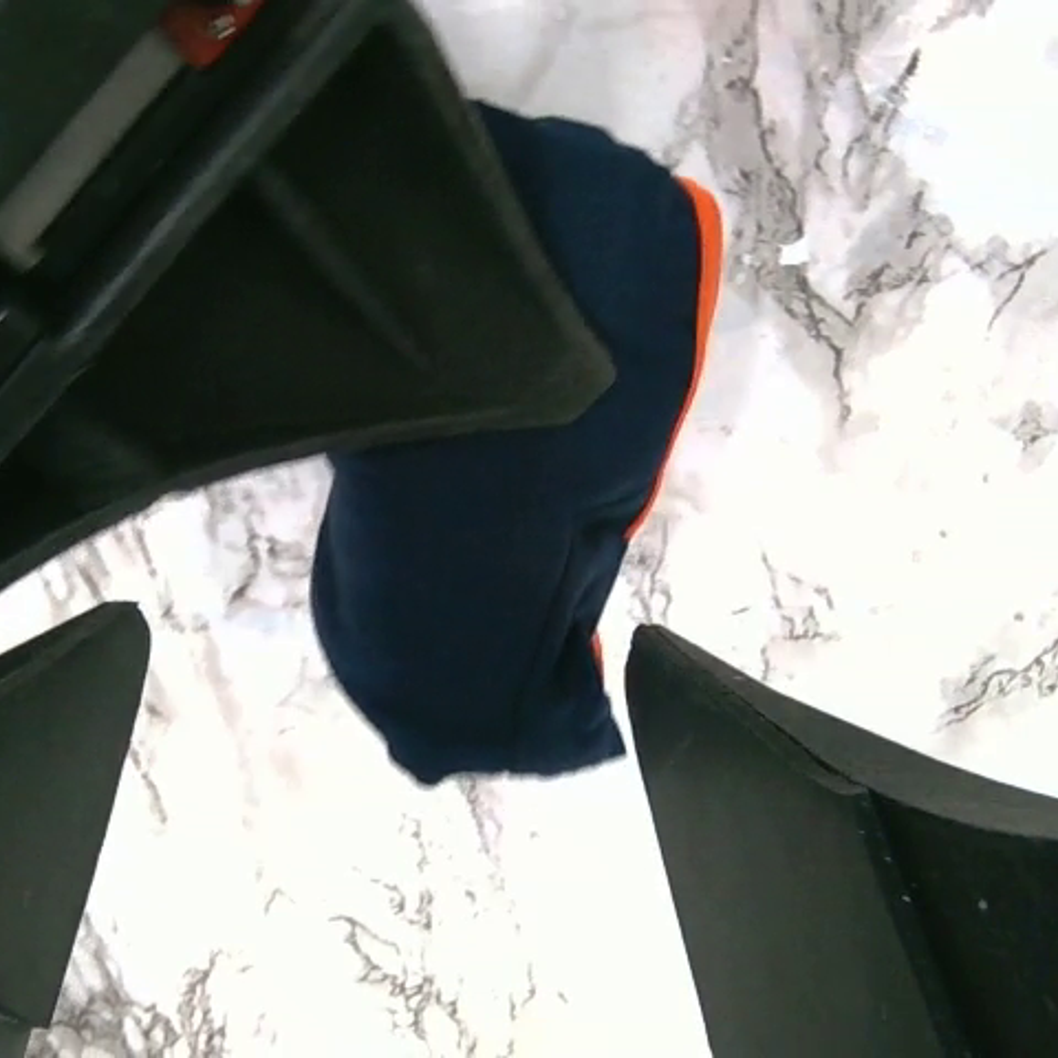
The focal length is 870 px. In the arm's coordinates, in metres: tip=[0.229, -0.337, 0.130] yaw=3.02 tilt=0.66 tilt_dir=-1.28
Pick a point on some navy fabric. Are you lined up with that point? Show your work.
Navy fabric: pixel (472, 552)
Going straight down, the gripper lands at: (365, 647)
Error right in the picture ~ 0.018 m
Error up in the picture ~ 0.017 m
Picture right, in the arm's axes = (cos(yaw), sin(yaw)) = (cos(3.02), sin(3.02)) = (-0.993, 0.121)
Picture up, in the arm's axes = (-sin(yaw), cos(yaw)) = (-0.121, -0.993)
Move = error right * picture right + error up * picture up = 0.018 * (-0.993, 0.121) + 0.017 * (-0.121, -0.993) = (-0.020, -0.015) m
Goal = tip + move = (0.229, -0.337) + (-0.020, -0.015) = (0.209, -0.352) m
Distance to move = sqrt((-0.020)**2 + (-0.015)**2) = 0.025 m
Lined up (within 0.02 m)? 0.025 >= 0.02, so no
